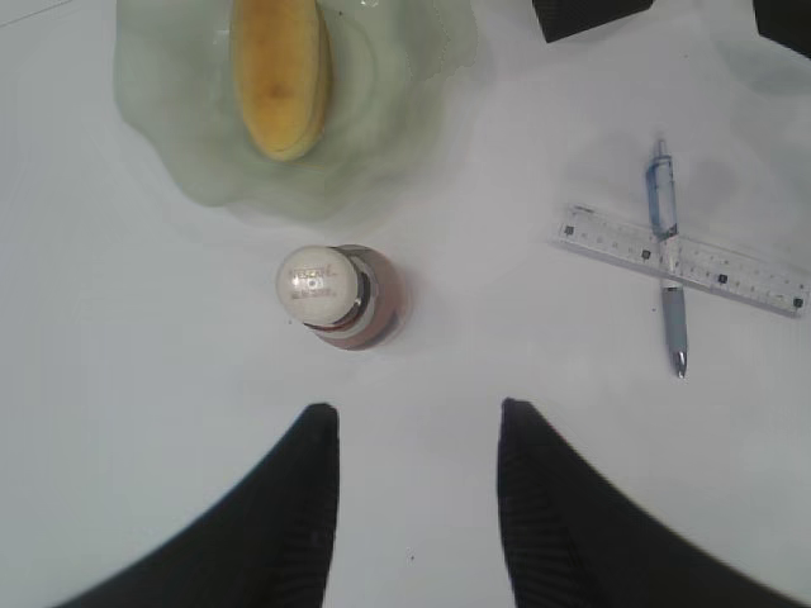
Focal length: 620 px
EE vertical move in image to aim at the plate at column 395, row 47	Up.
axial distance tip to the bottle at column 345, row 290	13.0cm.
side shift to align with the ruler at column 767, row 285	Right by 22.1cm.
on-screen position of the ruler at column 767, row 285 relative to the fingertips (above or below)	Above.
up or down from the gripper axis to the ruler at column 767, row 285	Down.
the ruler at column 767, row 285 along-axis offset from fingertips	26.6cm.
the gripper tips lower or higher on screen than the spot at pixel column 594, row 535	Higher.
